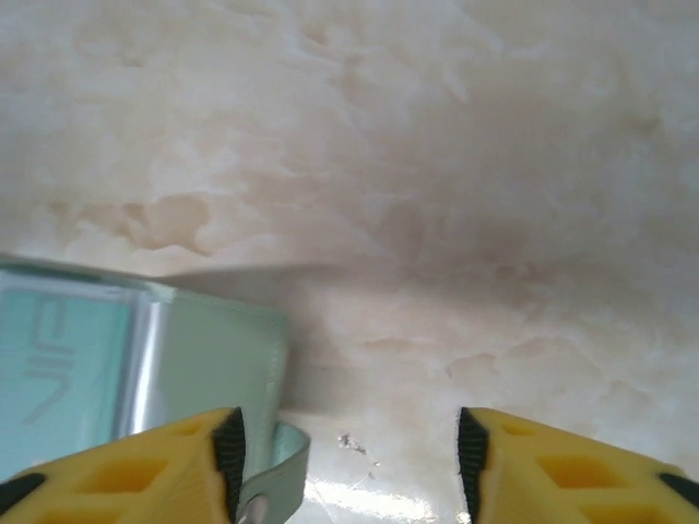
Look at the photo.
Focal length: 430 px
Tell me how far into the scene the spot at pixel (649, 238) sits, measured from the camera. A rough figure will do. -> Maybe 0.19 metres.
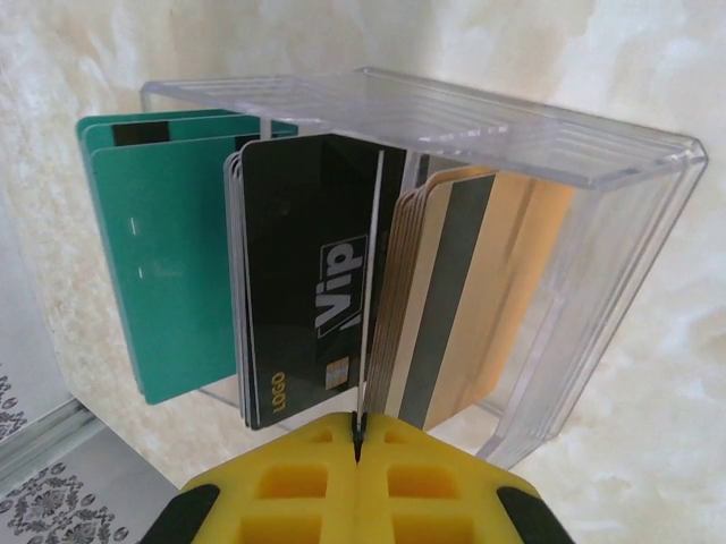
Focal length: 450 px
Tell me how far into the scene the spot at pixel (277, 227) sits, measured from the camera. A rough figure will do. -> Maybe 0.10 metres.
